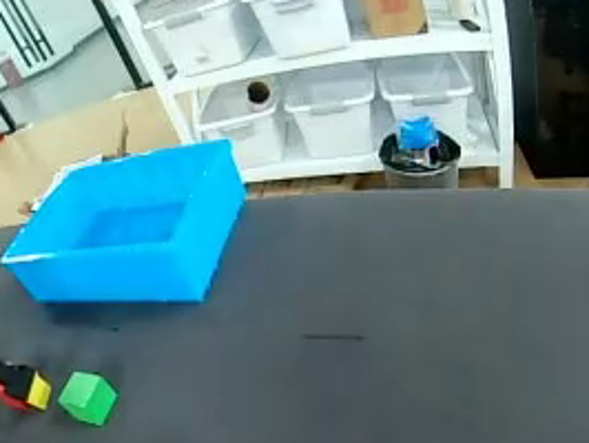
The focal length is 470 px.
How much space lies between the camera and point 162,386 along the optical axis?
339 mm

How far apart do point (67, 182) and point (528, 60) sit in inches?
58.03

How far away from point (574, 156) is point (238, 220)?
4.905ft

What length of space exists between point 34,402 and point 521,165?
5.742 ft

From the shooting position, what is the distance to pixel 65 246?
1.688 ft

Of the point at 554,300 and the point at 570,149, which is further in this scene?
the point at 570,149

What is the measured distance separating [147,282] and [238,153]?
1.365 m

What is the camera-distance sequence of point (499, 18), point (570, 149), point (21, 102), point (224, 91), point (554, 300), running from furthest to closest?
point (21, 102)
point (224, 91)
point (570, 149)
point (499, 18)
point (554, 300)

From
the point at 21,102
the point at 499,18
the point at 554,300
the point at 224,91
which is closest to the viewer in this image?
the point at 554,300

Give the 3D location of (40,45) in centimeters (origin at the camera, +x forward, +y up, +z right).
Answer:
(338.9, 161.1, -203.4)

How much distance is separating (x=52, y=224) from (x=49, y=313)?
0.366 feet

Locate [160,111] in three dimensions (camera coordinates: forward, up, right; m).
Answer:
(2.881, 0.726, -0.826)

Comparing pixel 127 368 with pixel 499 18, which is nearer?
pixel 127 368

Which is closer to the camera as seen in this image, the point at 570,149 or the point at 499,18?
the point at 499,18

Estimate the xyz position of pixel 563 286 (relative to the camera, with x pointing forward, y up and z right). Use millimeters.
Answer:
(326, -40, 215)

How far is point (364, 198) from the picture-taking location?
1.538 ft

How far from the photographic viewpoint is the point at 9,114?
12.523ft

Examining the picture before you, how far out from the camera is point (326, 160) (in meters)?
1.646

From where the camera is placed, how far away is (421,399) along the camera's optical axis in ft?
0.934

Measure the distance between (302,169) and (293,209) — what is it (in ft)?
3.964

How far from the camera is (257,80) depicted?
4.928 feet

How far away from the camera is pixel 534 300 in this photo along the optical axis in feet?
1.061

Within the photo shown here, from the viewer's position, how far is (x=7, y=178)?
292.1 cm
